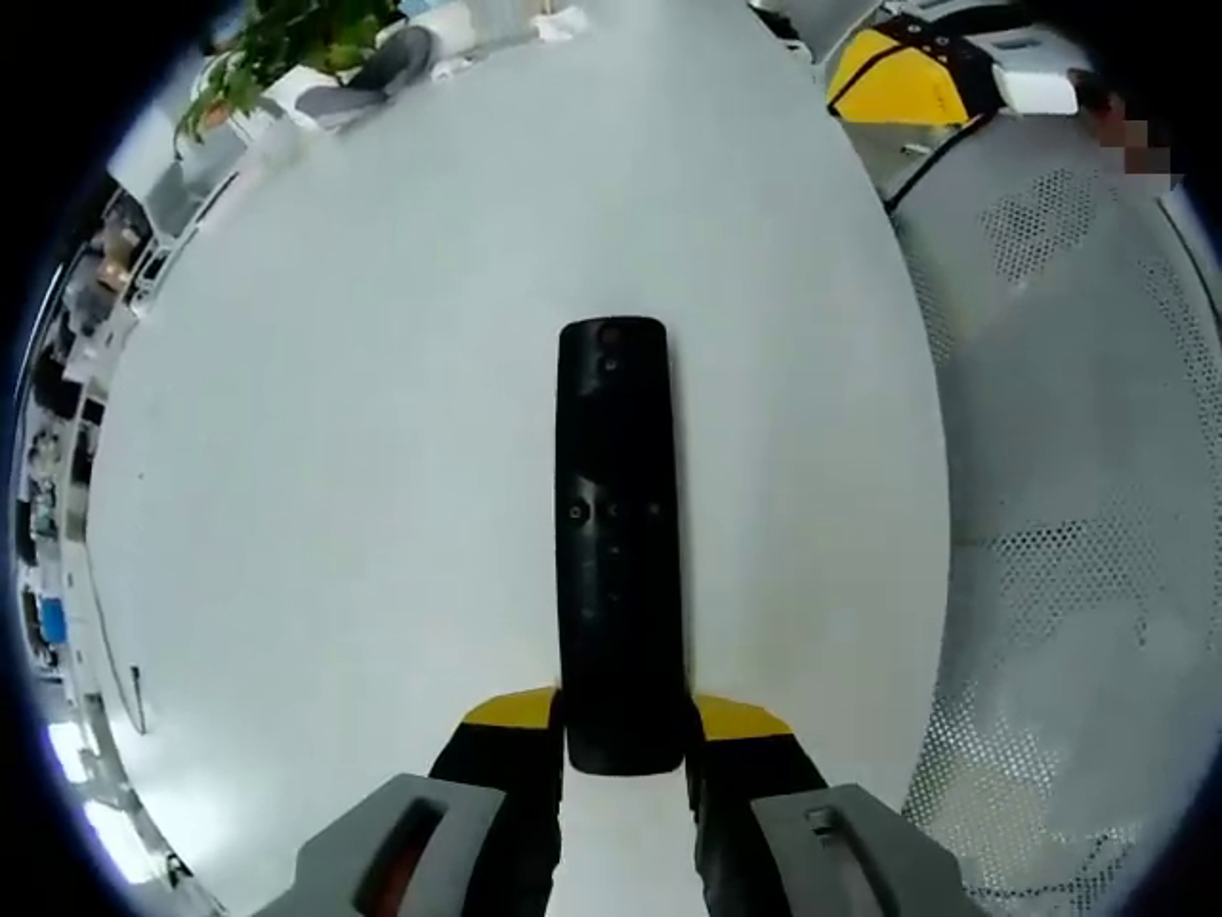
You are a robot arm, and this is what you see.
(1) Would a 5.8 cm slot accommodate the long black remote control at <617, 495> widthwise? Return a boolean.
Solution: true
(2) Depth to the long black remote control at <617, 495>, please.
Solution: 11.5 cm
